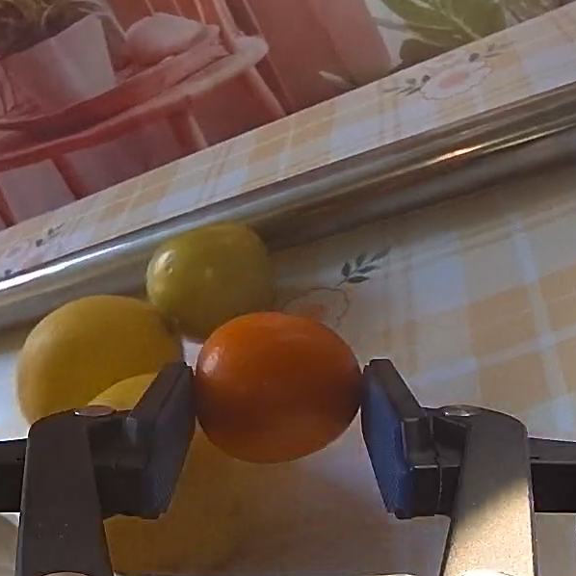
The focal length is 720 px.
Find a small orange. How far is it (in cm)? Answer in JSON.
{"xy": [275, 382], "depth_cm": 13.7}
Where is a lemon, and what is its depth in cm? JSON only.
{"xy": [196, 535], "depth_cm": 16.4}
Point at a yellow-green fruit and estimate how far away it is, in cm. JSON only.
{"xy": [89, 344], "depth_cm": 22.1}
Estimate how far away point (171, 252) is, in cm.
25.6
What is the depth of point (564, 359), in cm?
18.6
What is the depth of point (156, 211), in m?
0.397
